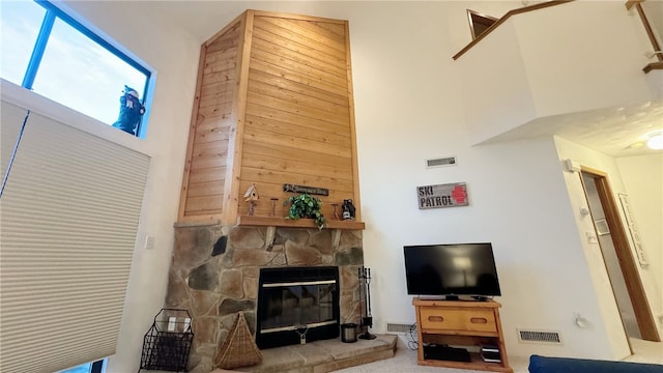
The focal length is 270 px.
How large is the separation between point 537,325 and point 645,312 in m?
1.64

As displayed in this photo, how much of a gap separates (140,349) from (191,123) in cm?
255

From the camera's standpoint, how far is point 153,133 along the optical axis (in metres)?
2.97

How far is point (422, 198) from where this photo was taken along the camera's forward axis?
3.49 m

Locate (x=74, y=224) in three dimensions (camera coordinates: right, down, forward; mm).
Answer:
(-2091, 307, 2172)

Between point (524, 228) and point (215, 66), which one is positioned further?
point (215, 66)

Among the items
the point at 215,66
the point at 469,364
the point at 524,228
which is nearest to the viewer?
the point at 469,364

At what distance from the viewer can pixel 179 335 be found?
2.57 m

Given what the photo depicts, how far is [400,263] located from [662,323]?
130 inches

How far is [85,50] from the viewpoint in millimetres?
2537

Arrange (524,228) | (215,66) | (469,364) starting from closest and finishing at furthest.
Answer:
1. (469,364)
2. (524,228)
3. (215,66)

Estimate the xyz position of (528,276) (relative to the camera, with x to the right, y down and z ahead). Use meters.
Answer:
(2.19, 0.99, 2.97)

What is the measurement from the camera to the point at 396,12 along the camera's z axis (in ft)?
14.1

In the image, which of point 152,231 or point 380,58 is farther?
point 380,58

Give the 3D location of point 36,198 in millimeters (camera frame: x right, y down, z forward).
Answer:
(-2172, 88, 1971)

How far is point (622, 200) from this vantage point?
370 cm

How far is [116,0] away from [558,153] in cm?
509

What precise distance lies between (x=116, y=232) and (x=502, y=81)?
4.42 meters

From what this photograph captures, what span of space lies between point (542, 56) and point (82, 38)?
4712 mm

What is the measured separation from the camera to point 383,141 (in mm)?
3896

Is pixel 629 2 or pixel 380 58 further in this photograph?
pixel 380 58

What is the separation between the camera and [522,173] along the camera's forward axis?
321 centimetres

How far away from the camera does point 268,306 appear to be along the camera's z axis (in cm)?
291
